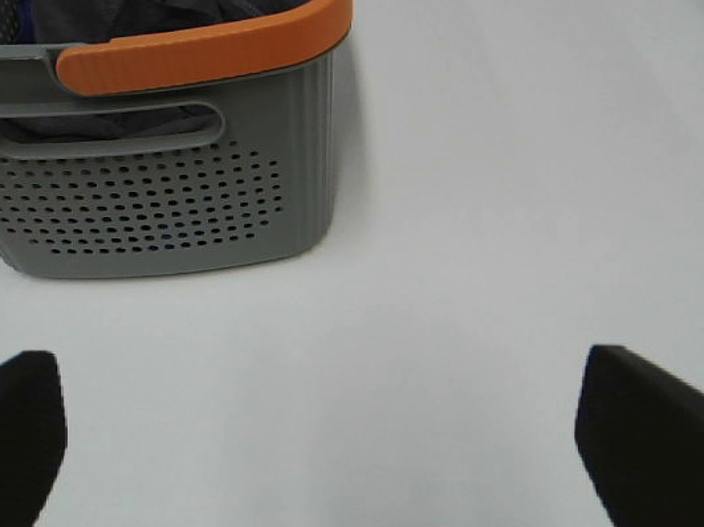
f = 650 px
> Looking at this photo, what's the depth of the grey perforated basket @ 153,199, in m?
about 0.373 m
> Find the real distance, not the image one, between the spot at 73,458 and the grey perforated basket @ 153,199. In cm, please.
about 15.1 cm
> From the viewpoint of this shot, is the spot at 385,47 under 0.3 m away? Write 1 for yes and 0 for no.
0
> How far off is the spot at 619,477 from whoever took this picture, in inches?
about 4.4 in
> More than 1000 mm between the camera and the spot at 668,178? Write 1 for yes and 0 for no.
0
